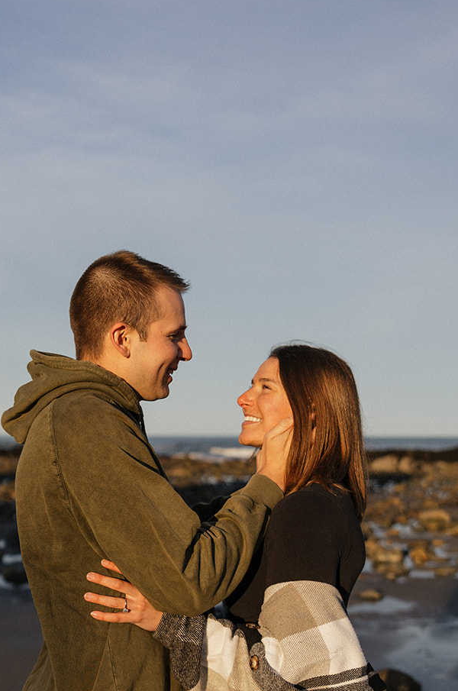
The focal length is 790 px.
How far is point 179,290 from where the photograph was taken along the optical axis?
2.67m

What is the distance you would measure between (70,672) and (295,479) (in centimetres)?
89

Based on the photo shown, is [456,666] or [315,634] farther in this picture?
[456,666]

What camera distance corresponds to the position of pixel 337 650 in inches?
82.7

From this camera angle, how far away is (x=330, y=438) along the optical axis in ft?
8.31

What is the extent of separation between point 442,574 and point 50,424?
9.65m

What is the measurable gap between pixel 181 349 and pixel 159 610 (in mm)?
905

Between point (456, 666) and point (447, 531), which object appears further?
point (447, 531)

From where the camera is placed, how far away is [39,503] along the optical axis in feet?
7.31

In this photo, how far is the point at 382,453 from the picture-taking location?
48.4 meters

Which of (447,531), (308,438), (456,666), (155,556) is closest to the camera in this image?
(155,556)

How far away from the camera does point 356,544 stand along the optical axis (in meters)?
2.33

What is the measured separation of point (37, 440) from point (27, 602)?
716 centimetres

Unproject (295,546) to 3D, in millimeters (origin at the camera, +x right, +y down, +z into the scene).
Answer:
(187, 571, 2212)

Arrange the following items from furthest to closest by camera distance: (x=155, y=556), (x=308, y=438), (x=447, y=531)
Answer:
(x=447, y=531), (x=308, y=438), (x=155, y=556)

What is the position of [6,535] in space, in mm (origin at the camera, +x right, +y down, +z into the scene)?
(-3929, 3362, 13717)

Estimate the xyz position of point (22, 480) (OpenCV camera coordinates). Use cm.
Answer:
(-60, 40, 228)

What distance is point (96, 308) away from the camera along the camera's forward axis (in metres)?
2.58

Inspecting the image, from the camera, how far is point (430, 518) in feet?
53.8

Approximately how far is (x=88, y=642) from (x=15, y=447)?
2541 inches

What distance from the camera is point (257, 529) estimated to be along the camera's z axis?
228 centimetres

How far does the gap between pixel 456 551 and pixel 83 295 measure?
1170cm
